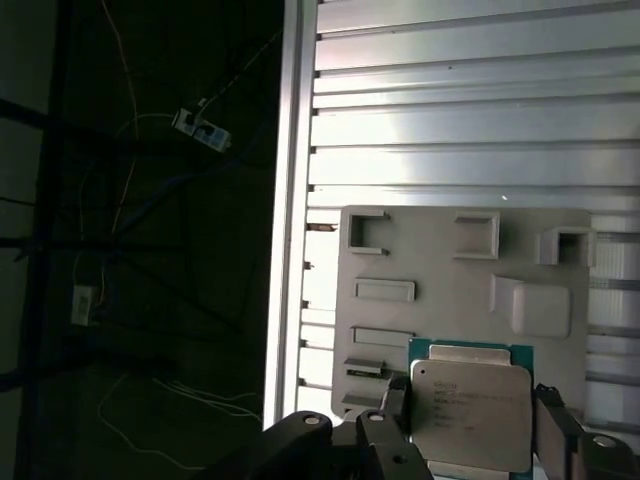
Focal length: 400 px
Find the depth of the cpu at column 470, row 410.
Roughly 145 millimetres
Depth order question: does the surface at column 109, row 30 come after the tray at column 450, row 271 going away from the camera? (Y/N)
Y
Nearer to camera: the surface at column 287, row 454, or the surface at column 554, row 272?
The surface at column 287, row 454
Need to know the nearer one: the surface at column 210, row 441 or the surface at column 599, row 262.
The surface at column 599, row 262
How far from the camera would you say the surface at column 565, row 379 is?
Roughly 330 millimetres
